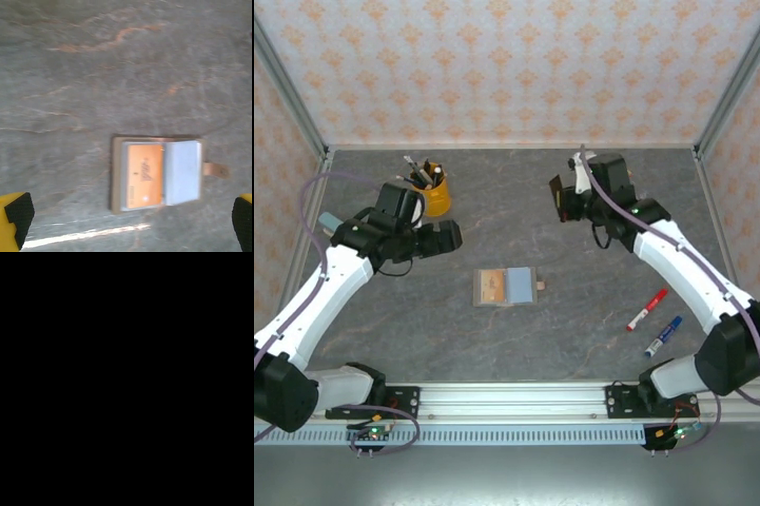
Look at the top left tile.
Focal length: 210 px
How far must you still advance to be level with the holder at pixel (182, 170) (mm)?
Approx. 187 millimetres
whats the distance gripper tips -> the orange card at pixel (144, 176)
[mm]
Approx. 200 millimetres
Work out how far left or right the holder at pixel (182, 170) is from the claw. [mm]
Right 77 millimetres
